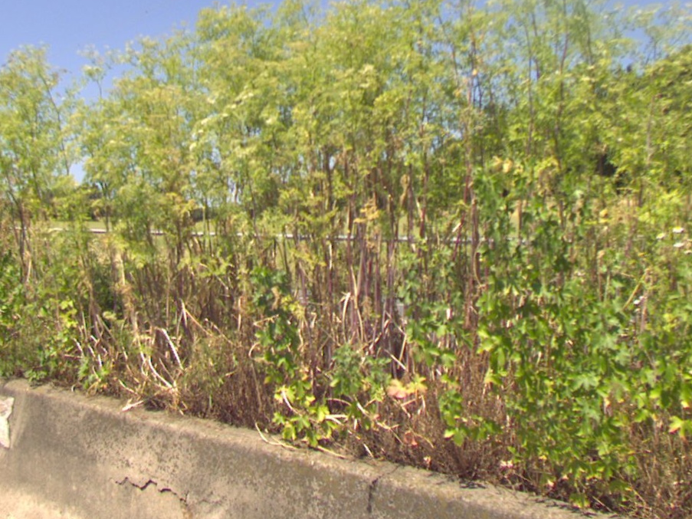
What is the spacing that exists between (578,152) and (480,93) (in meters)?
0.43

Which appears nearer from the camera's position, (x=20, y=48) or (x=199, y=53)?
(x=199, y=53)

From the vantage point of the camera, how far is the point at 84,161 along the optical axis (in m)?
3.80

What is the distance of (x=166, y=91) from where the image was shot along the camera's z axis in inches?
125

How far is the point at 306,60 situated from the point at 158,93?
667 millimetres

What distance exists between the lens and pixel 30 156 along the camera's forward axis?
381 centimetres

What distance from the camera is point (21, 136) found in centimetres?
366

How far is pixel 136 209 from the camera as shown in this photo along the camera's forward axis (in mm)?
3097

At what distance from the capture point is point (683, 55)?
227 cm

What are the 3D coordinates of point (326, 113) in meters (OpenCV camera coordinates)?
(-0.08, -0.54, 2.90)

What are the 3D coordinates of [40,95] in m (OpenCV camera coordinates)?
(-1.56, -0.82, 3.73)

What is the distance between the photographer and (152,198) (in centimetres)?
308

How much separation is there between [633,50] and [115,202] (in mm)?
2338

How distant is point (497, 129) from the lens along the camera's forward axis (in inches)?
119

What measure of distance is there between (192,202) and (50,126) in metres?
1.61

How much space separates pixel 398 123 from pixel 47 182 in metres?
2.01

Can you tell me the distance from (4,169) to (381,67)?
223 cm

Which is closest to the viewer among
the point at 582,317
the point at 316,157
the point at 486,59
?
the point at 316,157

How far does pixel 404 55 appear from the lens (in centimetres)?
276

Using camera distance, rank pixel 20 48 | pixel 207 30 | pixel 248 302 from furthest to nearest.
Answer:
1. pixel 20 48
2. pixel 207 30
3. pixel 248 302

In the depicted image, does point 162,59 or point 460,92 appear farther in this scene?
point 162,59

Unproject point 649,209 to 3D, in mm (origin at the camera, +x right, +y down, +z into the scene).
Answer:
(877, -146, 2370)

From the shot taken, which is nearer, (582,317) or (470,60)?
(470,60)
